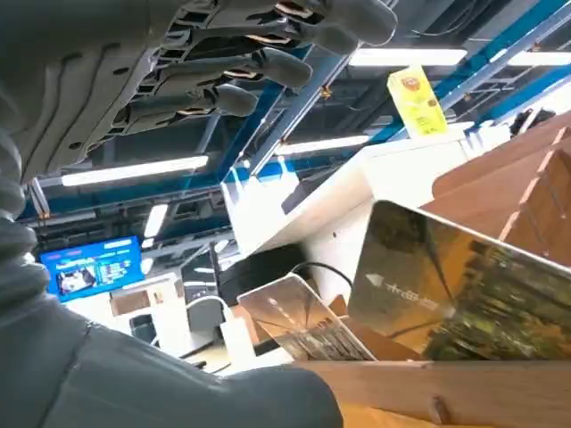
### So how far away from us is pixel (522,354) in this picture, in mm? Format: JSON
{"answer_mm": 82}

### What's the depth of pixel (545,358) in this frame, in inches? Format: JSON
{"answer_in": 3.1}

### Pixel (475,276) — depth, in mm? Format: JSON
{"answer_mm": 75}

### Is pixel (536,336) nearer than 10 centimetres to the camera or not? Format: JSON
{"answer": true}

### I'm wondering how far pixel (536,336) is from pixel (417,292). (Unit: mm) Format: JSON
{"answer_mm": 26}

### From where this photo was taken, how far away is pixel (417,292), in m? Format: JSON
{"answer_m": 0.089}

